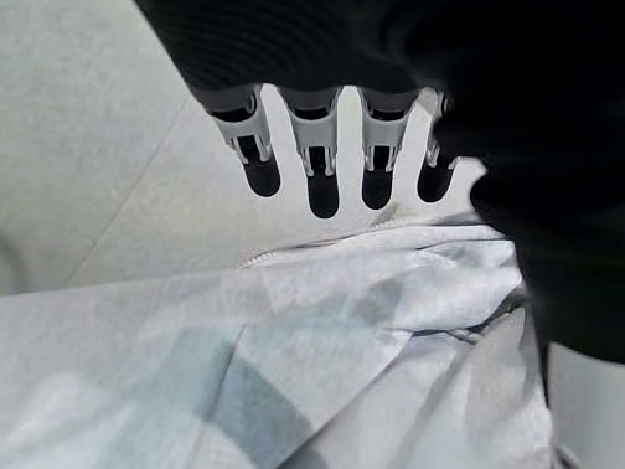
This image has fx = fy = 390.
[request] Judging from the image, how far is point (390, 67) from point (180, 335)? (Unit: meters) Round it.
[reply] 0.15 m
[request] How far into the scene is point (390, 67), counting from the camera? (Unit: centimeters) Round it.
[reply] 7 cm
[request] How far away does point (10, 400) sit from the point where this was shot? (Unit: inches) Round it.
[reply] 6 in
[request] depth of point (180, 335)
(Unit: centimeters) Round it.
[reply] 17 cm
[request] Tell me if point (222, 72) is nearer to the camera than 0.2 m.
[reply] Yep
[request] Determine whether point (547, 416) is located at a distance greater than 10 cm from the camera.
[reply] Yep
